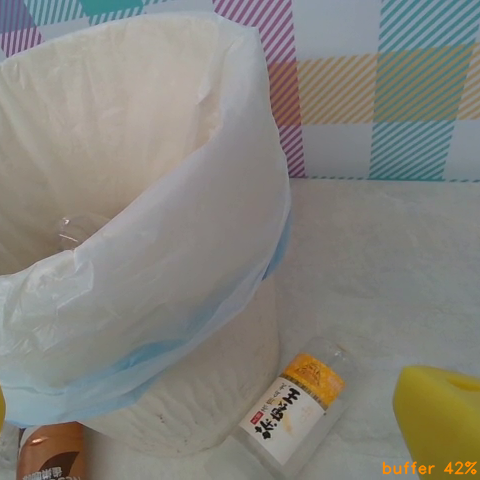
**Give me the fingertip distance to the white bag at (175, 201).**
0.073 m

